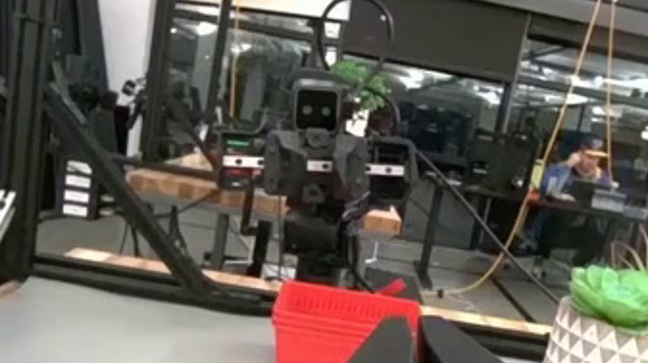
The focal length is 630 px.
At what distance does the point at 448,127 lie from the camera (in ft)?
14.046

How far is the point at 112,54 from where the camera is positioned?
3829mm

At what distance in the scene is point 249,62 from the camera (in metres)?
4.304

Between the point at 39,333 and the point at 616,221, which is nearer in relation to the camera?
the point at 39,333

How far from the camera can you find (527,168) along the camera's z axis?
393.3cm

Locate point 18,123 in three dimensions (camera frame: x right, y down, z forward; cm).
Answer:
(-33.9, -6.2, 72.9)

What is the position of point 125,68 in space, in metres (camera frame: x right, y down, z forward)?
(-1.148, -0.653, 3.829)

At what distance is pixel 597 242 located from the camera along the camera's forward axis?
4.040m

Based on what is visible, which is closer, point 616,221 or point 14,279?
point 14,279

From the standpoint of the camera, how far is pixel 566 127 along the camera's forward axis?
427.0 cm

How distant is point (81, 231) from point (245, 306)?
1249 mm

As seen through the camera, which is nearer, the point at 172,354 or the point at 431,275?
the point at 172,354

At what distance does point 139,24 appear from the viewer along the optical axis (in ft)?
12.487

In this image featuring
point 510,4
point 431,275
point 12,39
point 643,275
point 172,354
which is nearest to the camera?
point 643,275

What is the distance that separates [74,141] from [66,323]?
215mm

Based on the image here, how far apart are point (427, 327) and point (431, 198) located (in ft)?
12.963

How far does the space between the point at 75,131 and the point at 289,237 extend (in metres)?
0.270

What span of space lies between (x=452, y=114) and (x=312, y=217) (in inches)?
145.48

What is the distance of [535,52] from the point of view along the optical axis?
4.249m

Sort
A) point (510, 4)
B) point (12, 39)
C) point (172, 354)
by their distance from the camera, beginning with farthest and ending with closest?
point (510, 4), point (12, 39), point (172, 354)

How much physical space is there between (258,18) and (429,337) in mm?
4325

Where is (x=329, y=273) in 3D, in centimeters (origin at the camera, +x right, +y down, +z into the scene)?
(0.9, 11.4, 76.2)

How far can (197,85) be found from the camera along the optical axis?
389.9 centimetres
